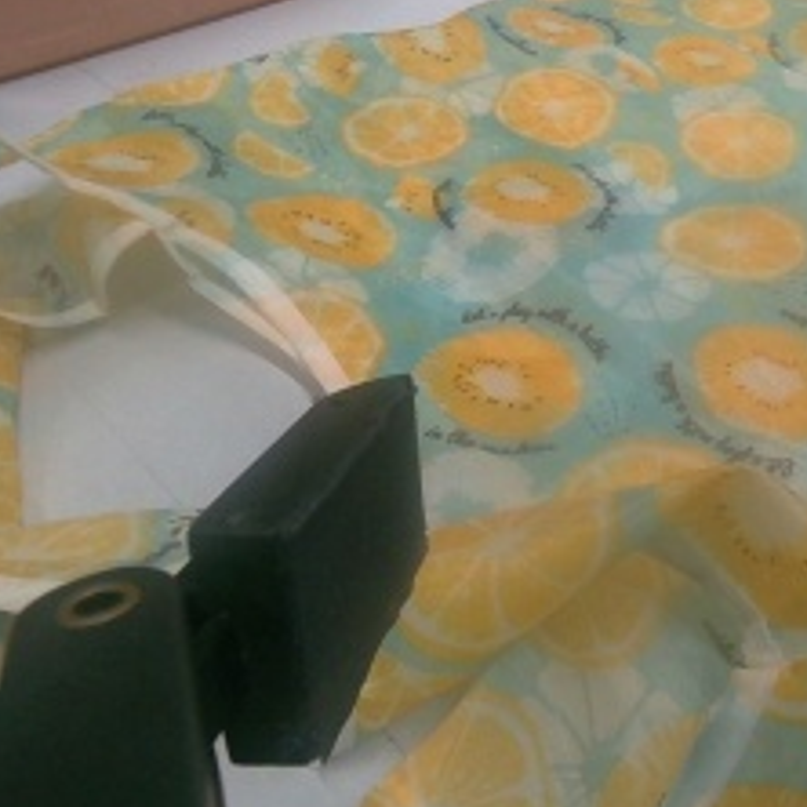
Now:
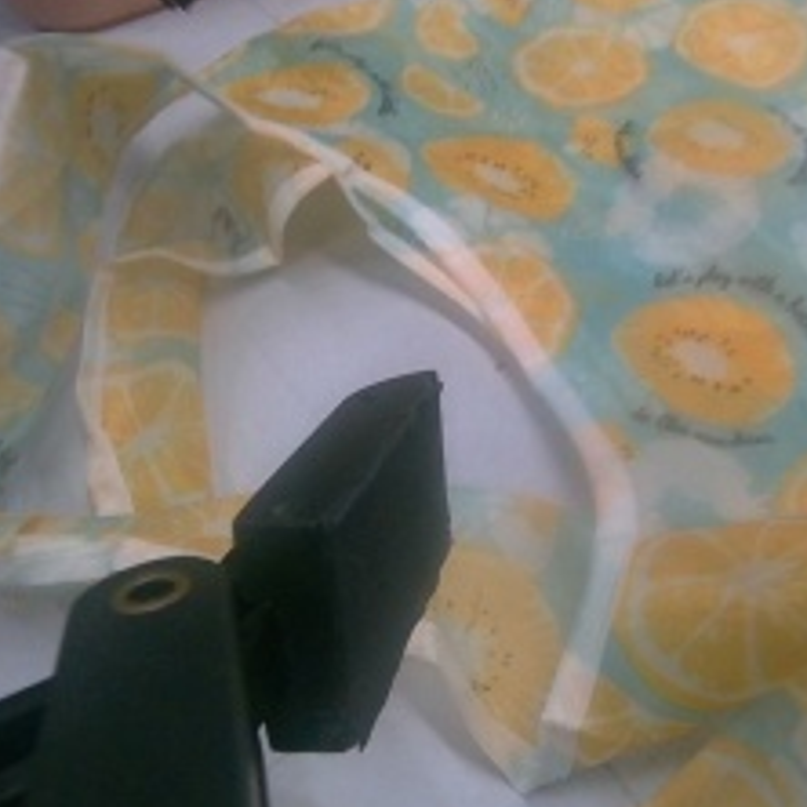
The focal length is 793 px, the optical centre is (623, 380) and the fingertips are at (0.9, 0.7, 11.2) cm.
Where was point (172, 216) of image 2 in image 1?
out of view
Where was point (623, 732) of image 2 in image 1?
[394, 691]
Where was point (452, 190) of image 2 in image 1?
[274, 244]
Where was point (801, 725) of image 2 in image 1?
[548, 668]
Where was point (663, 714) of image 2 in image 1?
[427, 669]
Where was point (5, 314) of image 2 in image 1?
out of view
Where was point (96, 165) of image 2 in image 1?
out of view
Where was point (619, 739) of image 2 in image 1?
[392, 699]
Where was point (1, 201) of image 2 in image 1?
out of view
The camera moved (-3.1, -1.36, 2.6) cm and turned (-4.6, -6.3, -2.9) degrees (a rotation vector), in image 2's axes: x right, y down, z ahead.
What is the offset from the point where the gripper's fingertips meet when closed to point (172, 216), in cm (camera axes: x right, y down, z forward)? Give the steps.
Match in image 1: out of view, so can't triangulate
Depth by eye ~ 23.1 cm
Right of the camera ~ -13.3 cm
Down from the camera ~ -4.8 cm
From the fingertips = (right, down, depth) - fingertips = (-13.3, -4.8, 23.1) - (0.9, 0.7, 11.2) = (-14.2, -5.5, 11.9) cm
Between the fingers? no
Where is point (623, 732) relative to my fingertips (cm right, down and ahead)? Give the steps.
Match in image 1: (394, 691)
Lens distortion: small
Without the rotation = (394, 691) rotated by (4.6, 6.3, 2.9) degrees = (478, 604)
Disparity in x = 478 - 623 = -145 px
Pixels from centre = 478 - 623 = -145 px
Depth = (focal length * move right - pixels from centre * move ahead) / disparity = (793 * (-3.1) - (-145) * 2.6) / (-145) = (-2458.3 - (-377)) / (-145) = -2081.3 / (-145) = 14.4 cm
Right of the camera = (x - centre x) * depth / focal length = (623 - 623) * 14.4 / 793 = 0.0 cm
Down from the camera = (y - centre y) * depth / focal length = (732 - 380) * 14.4 / 793 = 6.4 cm
From the fingertips = (right, down, depth) - fingertips = (0.0, 6.4, 14.4) - (0.9, 0.7, 11.2) = (-0.9, 5.7, 3.2) cm
Between the fingers? no
